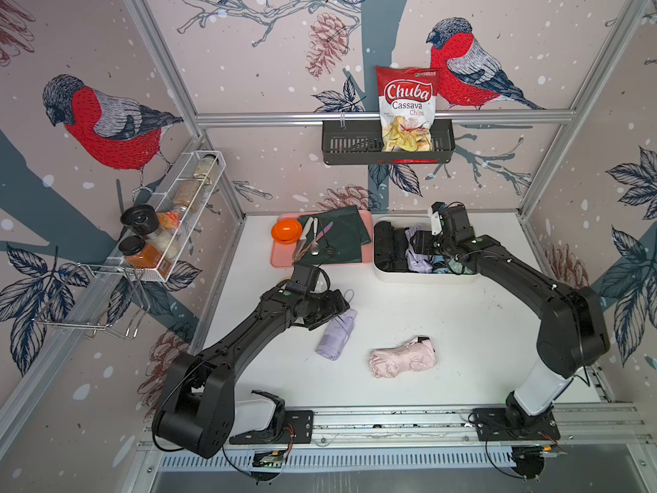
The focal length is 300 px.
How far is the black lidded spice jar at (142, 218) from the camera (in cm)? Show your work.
Edges: (126, 210), (158, 225)
Actual size ≈ 7.4 cm
Apparent size = √((158 - 126)² + (225 - 210)²) = 35 px
Depth = focal length × actual size / apparent size = 300 × 7.4 / 35 = 63.4 cm
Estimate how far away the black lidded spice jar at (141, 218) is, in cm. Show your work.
Edges: (134, 231), (148, 204)
Actual size ≈ 6.1 cm
Apparent size = √((148 - 134)² + (231 - 204)²) = 30 px
Depth = focal length × actual size / apparent size = 300 × 6.1 / 30 = 61.0 cm
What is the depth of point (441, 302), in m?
0.97
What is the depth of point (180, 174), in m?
0.84
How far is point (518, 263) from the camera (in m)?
0.58
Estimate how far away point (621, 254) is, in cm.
80.1
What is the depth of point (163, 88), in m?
0.84
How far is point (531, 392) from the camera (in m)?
0.61
